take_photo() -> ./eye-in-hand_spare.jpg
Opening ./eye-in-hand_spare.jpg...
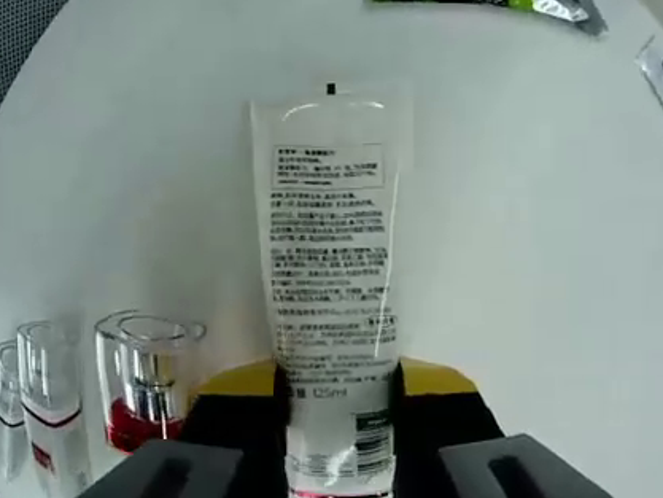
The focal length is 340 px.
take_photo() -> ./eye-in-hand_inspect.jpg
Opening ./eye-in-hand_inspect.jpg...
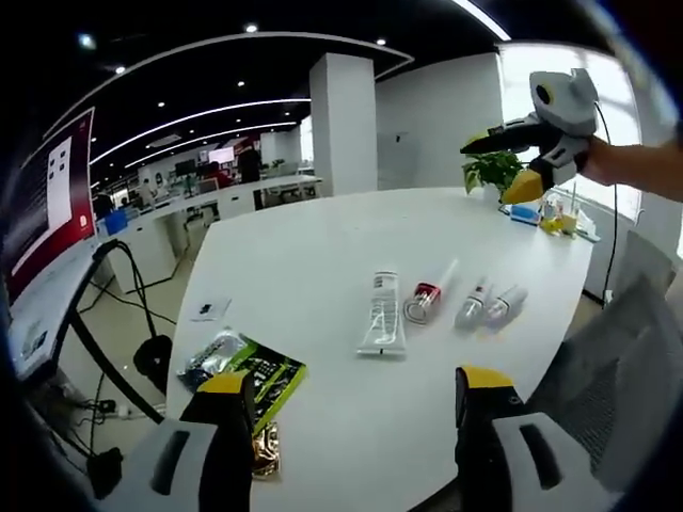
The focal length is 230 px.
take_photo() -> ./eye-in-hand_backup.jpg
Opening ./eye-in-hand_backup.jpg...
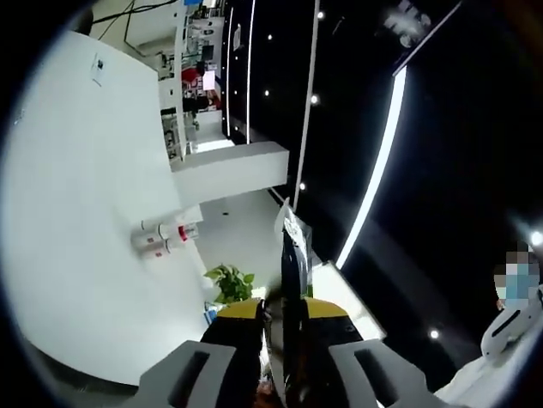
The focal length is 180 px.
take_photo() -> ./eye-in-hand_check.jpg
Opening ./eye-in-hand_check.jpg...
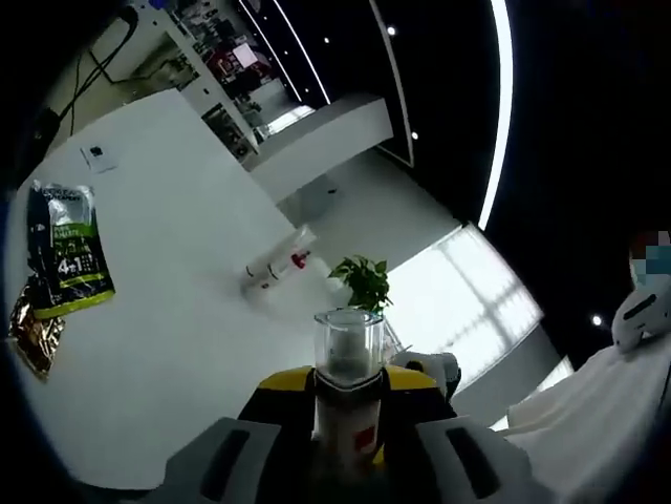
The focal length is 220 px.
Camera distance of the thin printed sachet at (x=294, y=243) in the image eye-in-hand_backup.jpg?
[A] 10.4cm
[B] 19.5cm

[A]

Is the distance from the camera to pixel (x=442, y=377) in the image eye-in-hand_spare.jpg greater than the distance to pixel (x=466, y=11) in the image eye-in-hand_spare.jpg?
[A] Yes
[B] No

[B]

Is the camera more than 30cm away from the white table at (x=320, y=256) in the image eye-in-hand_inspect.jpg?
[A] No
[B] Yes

[B]

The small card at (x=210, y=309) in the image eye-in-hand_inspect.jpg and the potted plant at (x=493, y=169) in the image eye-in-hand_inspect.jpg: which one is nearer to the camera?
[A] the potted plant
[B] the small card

[B]

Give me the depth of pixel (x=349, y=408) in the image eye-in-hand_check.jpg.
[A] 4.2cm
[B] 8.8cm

[B]

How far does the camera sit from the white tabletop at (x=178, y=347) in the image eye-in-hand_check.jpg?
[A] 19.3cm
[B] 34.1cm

[A]

